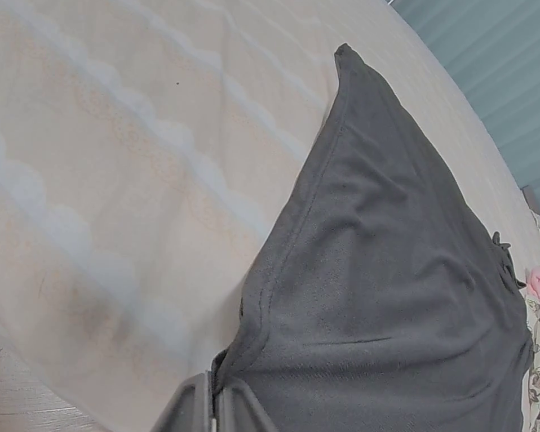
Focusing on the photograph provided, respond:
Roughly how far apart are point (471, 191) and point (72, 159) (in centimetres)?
61.7

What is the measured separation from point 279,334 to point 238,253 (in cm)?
4.7

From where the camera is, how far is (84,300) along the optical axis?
102mm

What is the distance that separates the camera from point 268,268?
15.5 cm

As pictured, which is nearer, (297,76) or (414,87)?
(297,76)

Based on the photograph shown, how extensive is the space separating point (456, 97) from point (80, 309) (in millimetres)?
1194

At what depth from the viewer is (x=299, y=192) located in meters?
0.20

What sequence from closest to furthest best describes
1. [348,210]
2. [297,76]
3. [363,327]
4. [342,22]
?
[363,327], [348,210], [297,76], [342,22]

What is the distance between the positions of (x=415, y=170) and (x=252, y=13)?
0.24m

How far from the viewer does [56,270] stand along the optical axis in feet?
0.32

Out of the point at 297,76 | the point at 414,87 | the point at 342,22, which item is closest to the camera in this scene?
the point at 297,76

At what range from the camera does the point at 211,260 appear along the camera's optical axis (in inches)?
5.59

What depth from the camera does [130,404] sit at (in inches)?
4.22

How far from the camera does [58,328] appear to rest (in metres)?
0.10

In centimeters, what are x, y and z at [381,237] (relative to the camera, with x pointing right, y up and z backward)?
(9.0, -1.6, -23.3)

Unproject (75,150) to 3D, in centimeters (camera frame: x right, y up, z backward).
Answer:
(-9.0, 3.2, -11.6)

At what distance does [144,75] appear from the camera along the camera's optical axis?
0.16m

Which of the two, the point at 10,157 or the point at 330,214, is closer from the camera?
the point at 10,157

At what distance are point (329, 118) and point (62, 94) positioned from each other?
0.667 ft

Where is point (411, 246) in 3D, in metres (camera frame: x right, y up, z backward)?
(0.130, -0.027, -0.259)

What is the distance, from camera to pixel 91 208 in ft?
0.37

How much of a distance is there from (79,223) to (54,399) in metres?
0.47

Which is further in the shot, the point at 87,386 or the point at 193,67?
the point at 193,67
